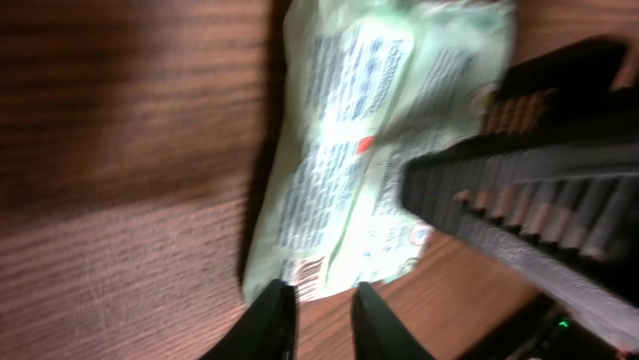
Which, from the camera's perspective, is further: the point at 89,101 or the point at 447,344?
the point at 447,344

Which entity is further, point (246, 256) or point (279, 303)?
point (246, 256)

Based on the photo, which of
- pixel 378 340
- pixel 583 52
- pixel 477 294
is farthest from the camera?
pixel 477 294

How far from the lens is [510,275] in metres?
0.314

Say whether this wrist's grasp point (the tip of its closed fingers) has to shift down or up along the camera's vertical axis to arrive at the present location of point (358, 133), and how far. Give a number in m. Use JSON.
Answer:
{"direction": "up", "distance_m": 0.047}

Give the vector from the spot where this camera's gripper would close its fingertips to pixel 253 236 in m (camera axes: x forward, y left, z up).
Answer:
(0.027, 0.025, 0.013)

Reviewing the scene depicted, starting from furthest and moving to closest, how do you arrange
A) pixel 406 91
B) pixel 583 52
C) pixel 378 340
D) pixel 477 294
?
pixel 477 294 → pixel 583 52 → pixel 406 91 → pixel 378 340

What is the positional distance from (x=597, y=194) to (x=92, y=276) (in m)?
0.136

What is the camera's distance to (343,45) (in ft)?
0.246

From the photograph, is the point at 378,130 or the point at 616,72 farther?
the point at 616,72

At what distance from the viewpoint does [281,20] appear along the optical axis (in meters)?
0.093

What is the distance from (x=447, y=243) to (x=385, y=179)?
0.413ft

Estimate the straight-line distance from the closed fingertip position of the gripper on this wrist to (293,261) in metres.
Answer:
0.021

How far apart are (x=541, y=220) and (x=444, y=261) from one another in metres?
0.150

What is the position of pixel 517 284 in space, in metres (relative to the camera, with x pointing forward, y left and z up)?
(0.340, -0.208, -0.109)

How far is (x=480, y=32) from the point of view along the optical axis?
9.6cm

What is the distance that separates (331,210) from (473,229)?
0.136ft

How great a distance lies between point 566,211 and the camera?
78 millimetres

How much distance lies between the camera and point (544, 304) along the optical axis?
396 millimetres

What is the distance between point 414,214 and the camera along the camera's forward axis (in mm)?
91

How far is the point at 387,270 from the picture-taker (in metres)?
0.143

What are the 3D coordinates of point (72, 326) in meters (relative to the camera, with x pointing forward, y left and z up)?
(0.099, 0.077, -0.045)

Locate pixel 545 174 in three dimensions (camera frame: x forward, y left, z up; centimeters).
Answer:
(7.2, -5.0, 0.1)

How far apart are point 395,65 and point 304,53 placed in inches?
0.93

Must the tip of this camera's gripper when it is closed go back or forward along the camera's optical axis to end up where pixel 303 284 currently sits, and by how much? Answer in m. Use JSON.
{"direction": "forward", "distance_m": 0.027}

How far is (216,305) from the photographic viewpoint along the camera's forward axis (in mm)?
127

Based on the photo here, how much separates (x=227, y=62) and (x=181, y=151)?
29 millimetres
